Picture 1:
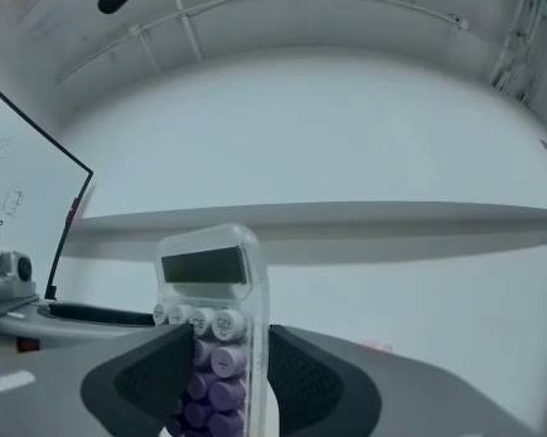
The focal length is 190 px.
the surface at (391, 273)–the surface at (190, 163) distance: 0.832 m
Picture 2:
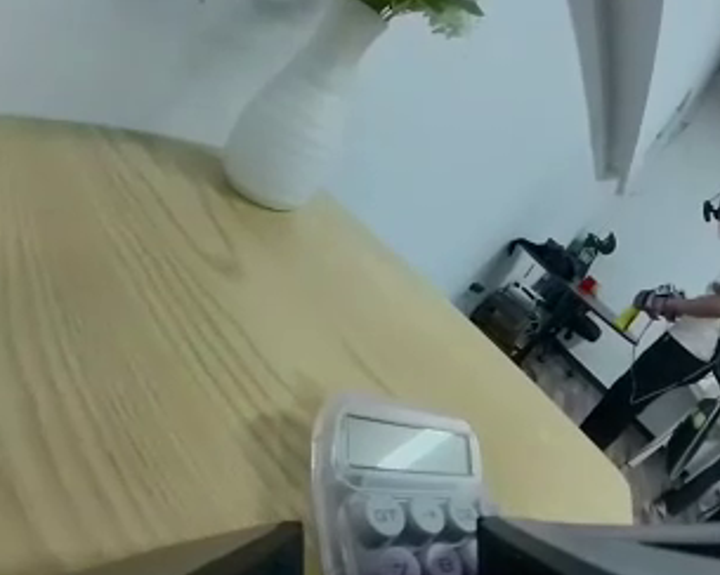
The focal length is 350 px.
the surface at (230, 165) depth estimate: 0.314 m
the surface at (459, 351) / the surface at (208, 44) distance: 0.393 m
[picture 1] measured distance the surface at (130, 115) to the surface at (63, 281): 1.119 m
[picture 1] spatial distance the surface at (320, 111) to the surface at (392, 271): 0.696 m
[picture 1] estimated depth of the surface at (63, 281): 0.573 m
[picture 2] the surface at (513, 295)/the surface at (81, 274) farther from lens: the surface at (513, 295)
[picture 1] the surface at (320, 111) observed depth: 0.798 m
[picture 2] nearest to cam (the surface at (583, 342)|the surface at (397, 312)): the surface at (397, 312)
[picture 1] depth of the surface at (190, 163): 0.674 m
